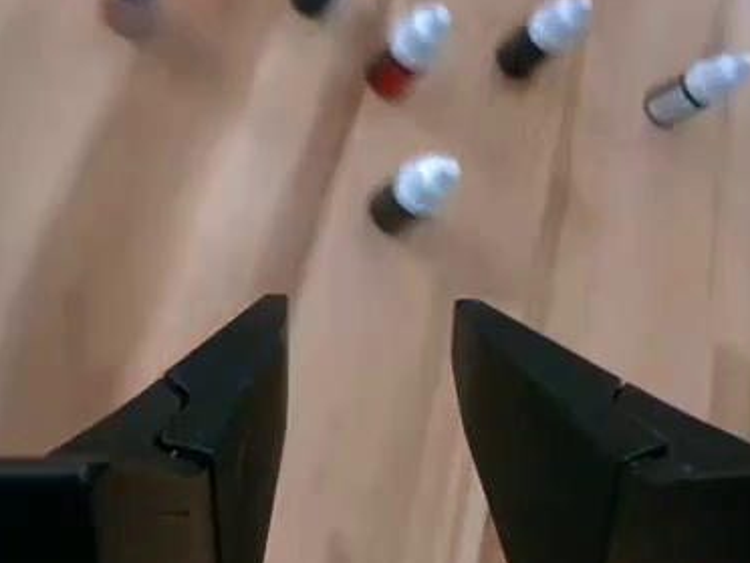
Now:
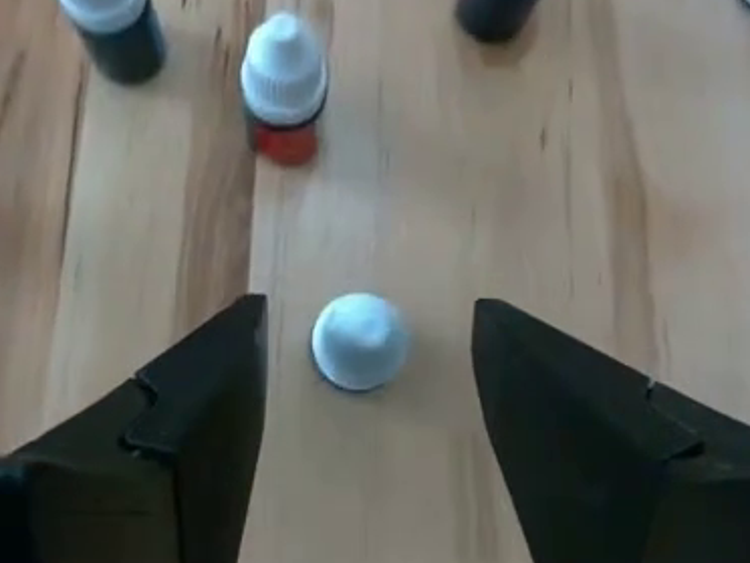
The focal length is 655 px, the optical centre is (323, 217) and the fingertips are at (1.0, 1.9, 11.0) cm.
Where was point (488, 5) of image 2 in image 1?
[519, 53]
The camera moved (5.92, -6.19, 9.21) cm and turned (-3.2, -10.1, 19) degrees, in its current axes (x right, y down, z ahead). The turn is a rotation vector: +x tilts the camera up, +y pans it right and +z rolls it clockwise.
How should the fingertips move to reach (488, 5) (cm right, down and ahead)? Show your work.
In image 1: (519, 53)
Lens distortion: small
With the camera's turn undone = (519, 53) rotated by (3.2, 10.1, -19) degrees = (578, -78)
Disparity in x = 578 - 488 = 90 px
Pixels from centre = 578 - 323 = 255 px
Depth = (focal length · move right - pixels from centre · move ahead) / disparity = (655 · 5.92 - 255 · 9.21) / 90 = (3877.6 - 2348.55) / 90 = 1529.05 / 90 = 17.0 cm
Right of the camera = (x - centre x) · depth / focal length = (488 - 323) · 17.0 / 655 = 4.3 cm
Down from the camera = (y - centre y) · depth / focal length = (5 - 217) · 17.0 / 655 = -5.5 cm
Offset = (right, down, depth) - fingertips = (4.3, -5.5, 17.0) - (1.0, 1.9, 11.0) = (3.3, -7.4, 6.0) cm
Between the fingers? no
